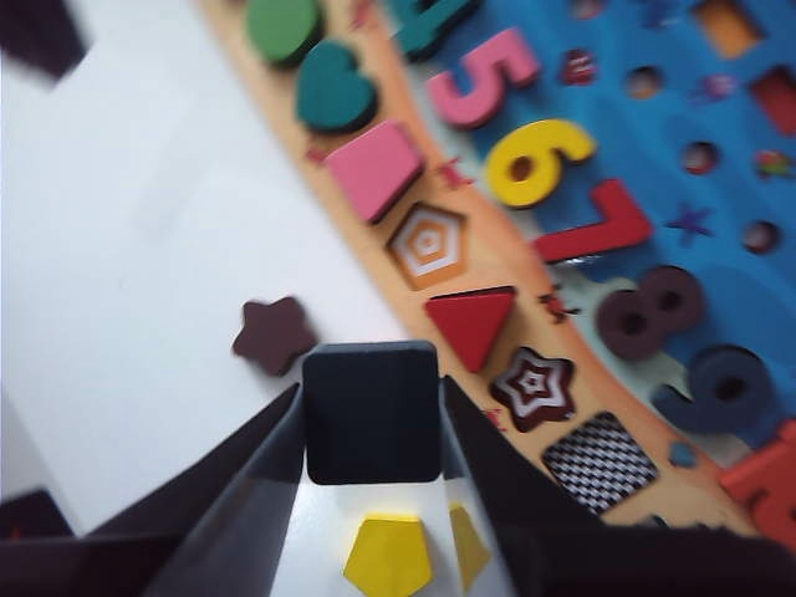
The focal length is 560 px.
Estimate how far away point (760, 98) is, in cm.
21.3
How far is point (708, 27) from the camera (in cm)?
21.5
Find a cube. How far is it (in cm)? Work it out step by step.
Position in the image: (372, 412)
Endpoints: (368, 343), (374, 483)
Apparent span = sqrt((374 - 368)^2 + (483 - 343)^2) = 140 px
Physical span: about 2.9 cm
Depth = focal length * physical span / apparent span = 560 * 2.9 / 140 = 11.6 cm
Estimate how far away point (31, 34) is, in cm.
26.8
